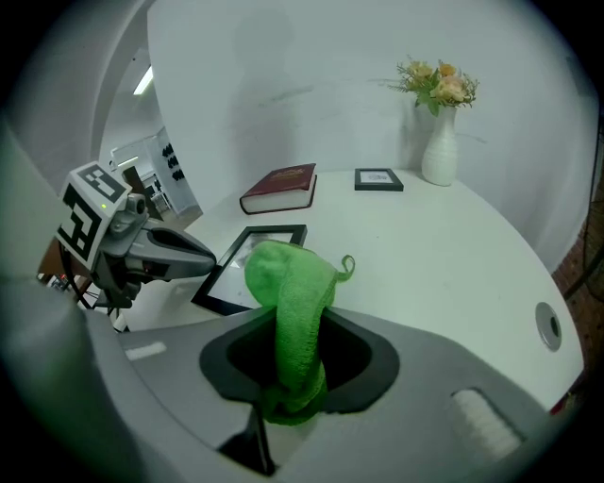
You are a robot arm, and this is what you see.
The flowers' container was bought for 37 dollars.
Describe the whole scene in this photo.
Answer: A gripper holds a bright green cloth above a white table with a rounded edge, and a second gripper with black-and-white markers reaches in from the left. On the table are two dark-framed items, a dark red book and a white vase of flowers. A pale wall stands behind the table.
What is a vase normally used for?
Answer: A vase is normally used for holding flowers.
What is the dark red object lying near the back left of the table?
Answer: It is a thick hardcover book.
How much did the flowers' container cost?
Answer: It cost 37 dollars.
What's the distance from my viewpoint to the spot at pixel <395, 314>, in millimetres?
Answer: 105mm.
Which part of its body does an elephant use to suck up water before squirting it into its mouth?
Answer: An elephant uses its trunk to suck up water.
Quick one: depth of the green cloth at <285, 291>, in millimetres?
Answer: 97mm.
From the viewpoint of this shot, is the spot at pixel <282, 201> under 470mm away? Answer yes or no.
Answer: Yes.
